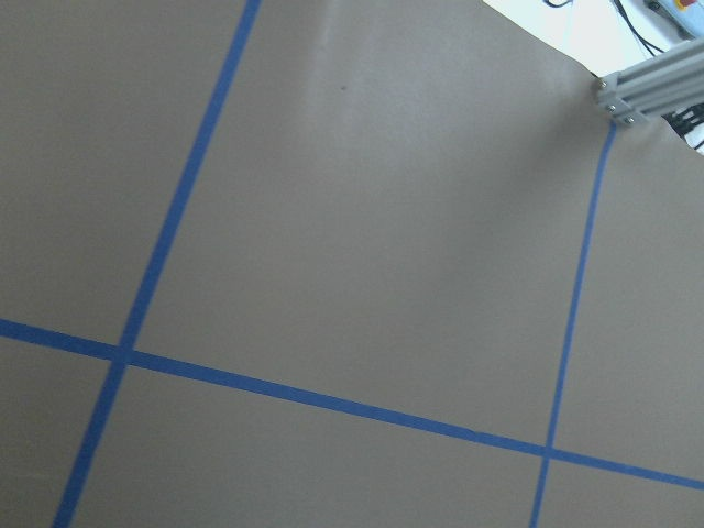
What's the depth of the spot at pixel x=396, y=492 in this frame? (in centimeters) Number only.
42.1
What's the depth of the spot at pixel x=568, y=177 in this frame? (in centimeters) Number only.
53.0
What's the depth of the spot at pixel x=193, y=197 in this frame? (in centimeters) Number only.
36.1
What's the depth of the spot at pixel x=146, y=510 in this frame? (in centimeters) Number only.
33.7
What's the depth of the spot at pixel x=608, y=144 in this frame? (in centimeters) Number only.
56.0
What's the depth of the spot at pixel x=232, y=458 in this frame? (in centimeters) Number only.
36.4
